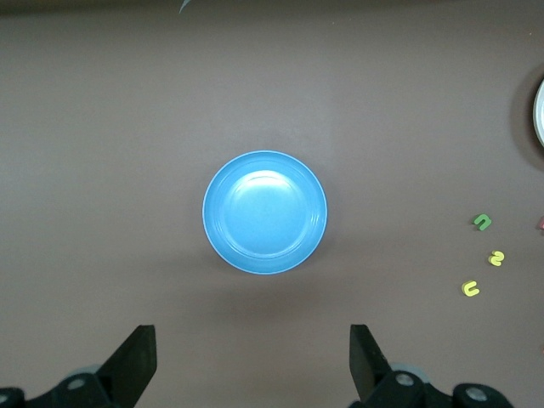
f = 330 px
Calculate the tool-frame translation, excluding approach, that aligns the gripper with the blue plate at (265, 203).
left: 0.5 cm, up: 3.6 cm
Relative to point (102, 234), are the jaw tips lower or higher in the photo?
lower
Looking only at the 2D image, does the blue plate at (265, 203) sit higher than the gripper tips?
yes
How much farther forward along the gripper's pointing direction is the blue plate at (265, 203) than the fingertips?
38.0 cm
